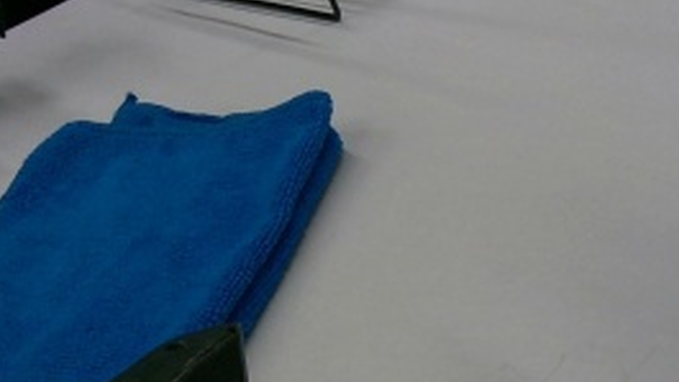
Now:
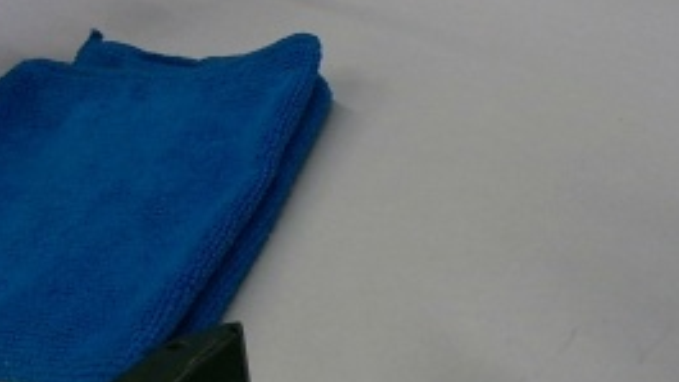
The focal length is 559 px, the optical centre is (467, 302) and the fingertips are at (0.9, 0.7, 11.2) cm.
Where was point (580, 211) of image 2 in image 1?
[570, 244]
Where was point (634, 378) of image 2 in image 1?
out of view
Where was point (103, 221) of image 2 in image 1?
[135, 265]
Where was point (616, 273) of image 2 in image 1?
[603, 300]
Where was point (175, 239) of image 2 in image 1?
[199, 280]
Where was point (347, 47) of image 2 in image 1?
[358, 101]
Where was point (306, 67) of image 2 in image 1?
[318, 121]
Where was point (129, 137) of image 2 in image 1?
[159, 188]
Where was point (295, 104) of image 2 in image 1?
[308, 154]
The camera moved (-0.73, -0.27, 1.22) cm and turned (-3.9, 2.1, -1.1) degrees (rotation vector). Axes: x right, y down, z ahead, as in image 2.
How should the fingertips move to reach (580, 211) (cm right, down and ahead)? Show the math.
Same point in image 1: (570, 244)
Lens distortion: small
Without the rotation = (570, 244) rotated by (3.9, -2.1, 1.1) degrees = (551, 207)
Parallax in x = 551 − 580 = -29 px
Pixels from centre = 551 − 467 = 84 px
Depth = (focal length × move right − pixels from centre × move ahead) ÷ parallax = (559 × (-0.73) − 84 × 1.22) ÷ (-29) = (-408.07 − 102.48) ÷ (-29) = -510.55 ÷ (-29) = 17.6 cm
Right of the camera = (x − centre x) × depth ÷ focal length = (580 − 467) × 17.6 ÷ 559 = 3.6 cm
Down from the camera = (y − centre y) × depth ÷ focal length = (211 − 302) × 17.6 ÷ 559 = -2.9 cm
Offset = (right, down, depth) − fingertips = (3.6, -2.9, 17.6) − (0.9, 0.7, 11.2) = (2.7, -3.6, 6.4) cm
If I closed now, would that point be between the fingertips? no
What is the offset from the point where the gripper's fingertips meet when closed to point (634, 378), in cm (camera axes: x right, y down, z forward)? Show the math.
Same point in image 1: out of view, so can't triangulate
Estimated depth ≈ 14.0 cm
Right of the camera = (x − centre x) × depth ÷ focal length = (634 − 467) × 14.0 ÷ 559 = 4.2 cm
Down from the camera = (y − centre y) × depth ÷ focal length = (378 − 302) × 14.0 ÷ 559 = 1.9 cm
Offset = (right, down, depth) − fingertips = (4.2, 1.9, 14.0) − (0.9, 0.7, 11.2) = (3.3, 1.2, 2.8) cm
If I closed now, would that point be between the fingertips? no
